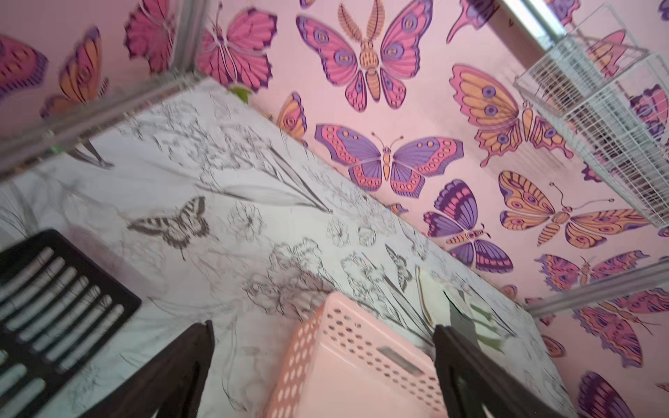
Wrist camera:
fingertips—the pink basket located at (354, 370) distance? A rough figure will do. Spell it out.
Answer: twenty-six centimetres
